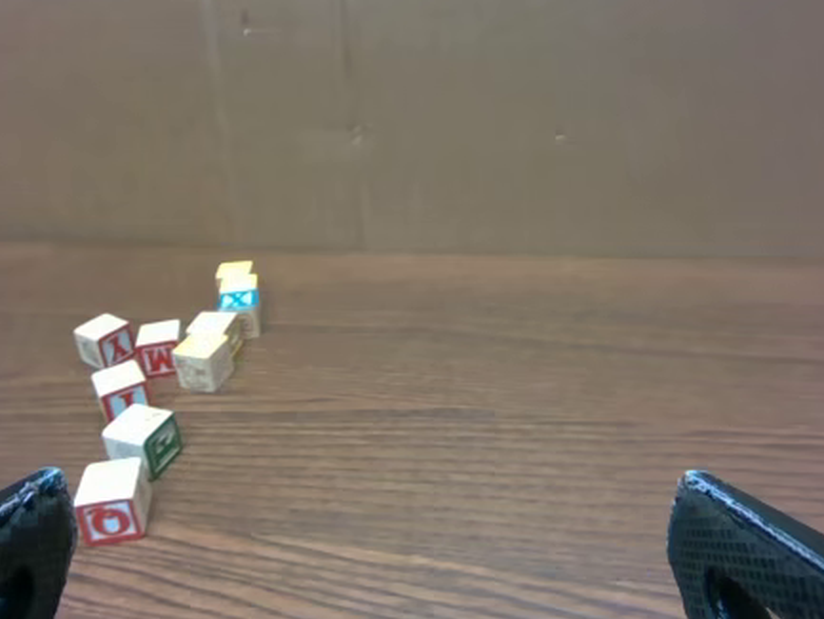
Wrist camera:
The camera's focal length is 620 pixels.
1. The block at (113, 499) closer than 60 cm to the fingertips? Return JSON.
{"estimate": true}
